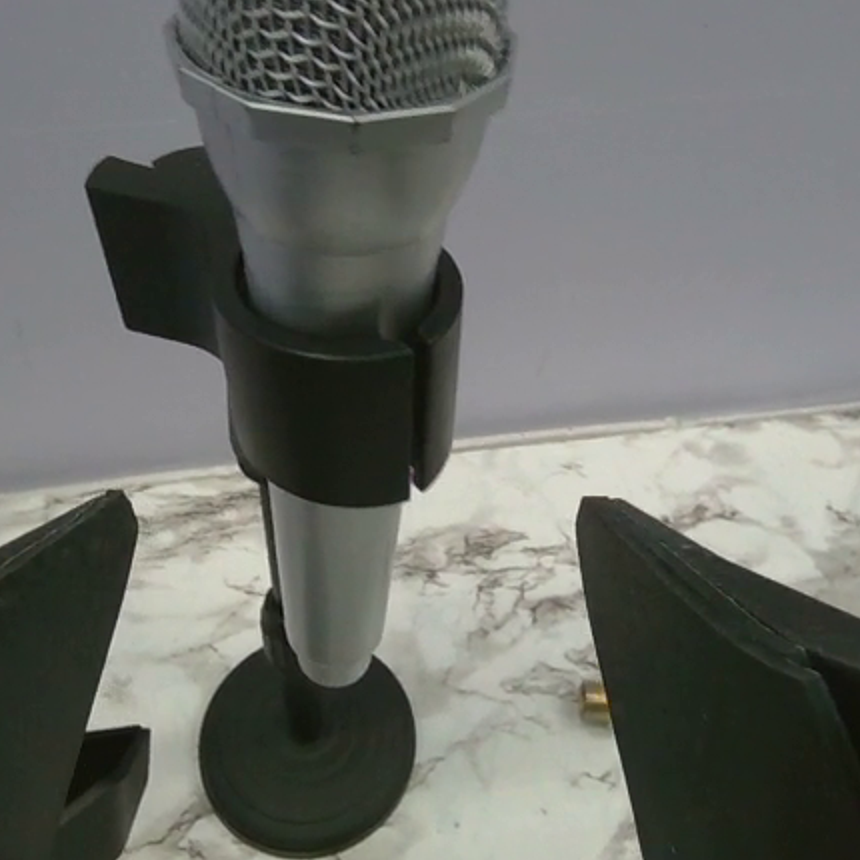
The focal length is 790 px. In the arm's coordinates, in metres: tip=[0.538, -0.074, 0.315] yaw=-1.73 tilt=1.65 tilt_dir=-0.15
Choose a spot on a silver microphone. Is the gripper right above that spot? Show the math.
Silver microphone: at (345, 57)
Where the gripper would land: below the image
Gap right in the image: about -0.003 m
Gap up in the image: about 0.011 m
Image right, in the arm's axes = (cos(yaw), sin(yaw)) = (cos(-1.73), sin(-1.73)) = (-0.159, -0.987)
Image up, in the arm's axes = (-sin(yaw), cos(yaw)) = (0.987, -0.159)
Move = gap right * image right + gap up * image up = -0.003 * (-0.159, -0.987) + 0.011 * (0.987, -0.159) = (0.011, 0.001) m
Target = tip + move = (0.538, -0.074) + (0.011, 0.001) = (0.549, -0.073) m
Distance to move = sqrt(0.011^2 + 0.001^2) = 0.011 m
Lined up (within 0.02 m)? 0.011 < 0.02, so yes
